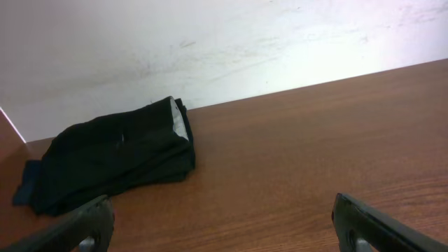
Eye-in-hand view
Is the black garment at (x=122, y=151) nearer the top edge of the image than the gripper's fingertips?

Yes.

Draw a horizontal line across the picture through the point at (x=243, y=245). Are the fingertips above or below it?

Above.

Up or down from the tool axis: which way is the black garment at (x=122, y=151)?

Down.

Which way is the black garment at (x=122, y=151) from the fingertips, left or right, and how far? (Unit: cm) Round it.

17 cm left.

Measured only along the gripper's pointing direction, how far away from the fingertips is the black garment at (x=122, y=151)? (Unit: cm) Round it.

Roughly 25 cm.

